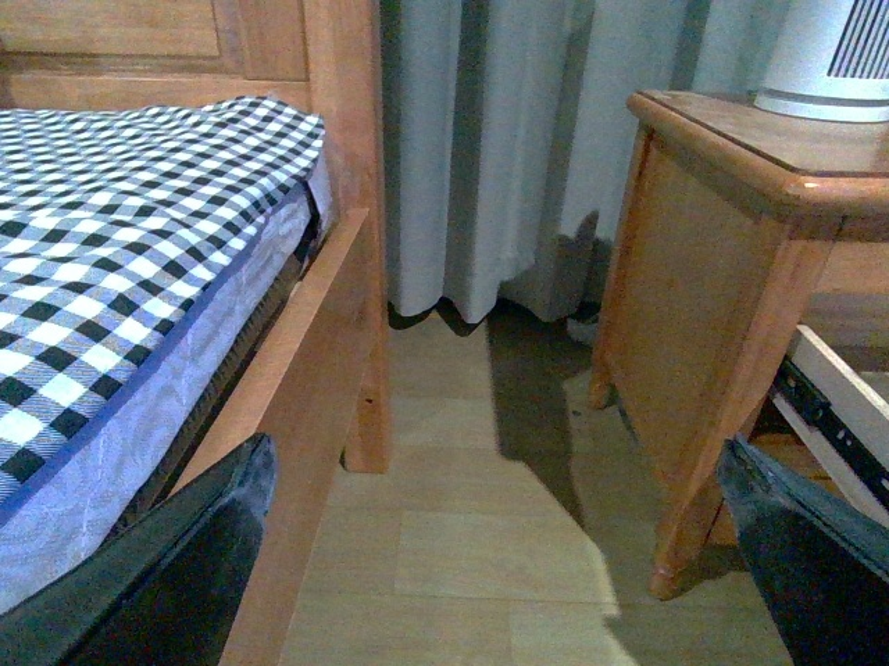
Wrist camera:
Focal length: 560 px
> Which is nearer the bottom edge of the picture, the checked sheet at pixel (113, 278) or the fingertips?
The fingertips are closer to the bottom edge than the checked sheet at pixel (113, 278).
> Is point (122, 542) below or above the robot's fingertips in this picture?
Point (122, 542) appears below the robot's fingertips in the picture.
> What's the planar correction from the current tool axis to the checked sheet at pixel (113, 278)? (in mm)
The alignment correction needed for the checked sheet at pixel (113, 278) in gripper coordinates is 150 mm left and 25 mm down.
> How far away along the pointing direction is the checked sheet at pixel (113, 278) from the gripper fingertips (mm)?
The approach depth from the fingertips to the checked sheet at pixel (113, 278) is about 140 mm.
